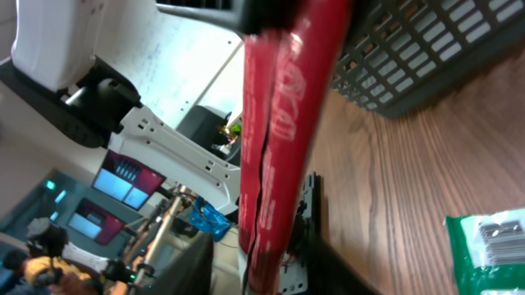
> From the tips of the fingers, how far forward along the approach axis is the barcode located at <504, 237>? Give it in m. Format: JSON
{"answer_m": 0.112}
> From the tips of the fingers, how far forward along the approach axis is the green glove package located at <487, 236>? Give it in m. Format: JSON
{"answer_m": 0.120}
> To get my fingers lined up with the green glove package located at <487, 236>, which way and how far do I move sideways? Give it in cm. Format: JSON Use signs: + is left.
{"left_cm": -21.3}
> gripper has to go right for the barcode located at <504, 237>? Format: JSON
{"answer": true}
